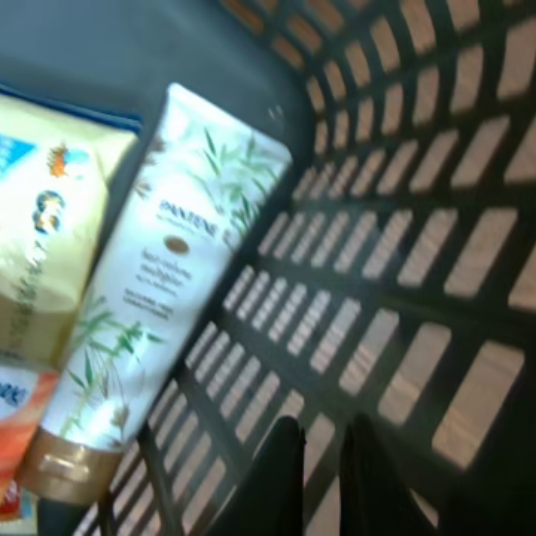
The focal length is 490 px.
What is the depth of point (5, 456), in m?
0.217
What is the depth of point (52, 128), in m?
0.228
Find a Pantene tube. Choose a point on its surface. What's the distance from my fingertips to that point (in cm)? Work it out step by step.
Where the fingertips would meet: at (307, 440), depth ~ 9.5 cm
Pantene tube: at (216, 164), depth ~ 25.3 cm
Ahead = object depth - fingertip depth = 25.3 - 9.5 = 15.8 cm
Right of the fingertips ~ -4.9 cm
Down from the fingertips ~ -8.8 cm
Total distance = sqrt(ahead**2 + right**2 + down**2) = sqrt(15.8**2 + (-4.9)**2 + (-8.8)**2) = 18.7 cm
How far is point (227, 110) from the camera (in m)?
0.272
